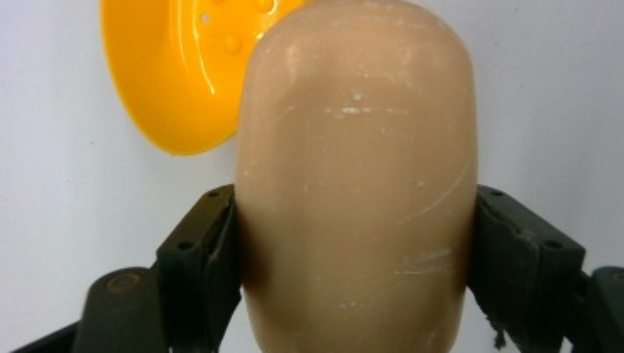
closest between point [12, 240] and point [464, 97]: Point [464, 97]
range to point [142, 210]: 21.2 centimetres
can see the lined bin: No
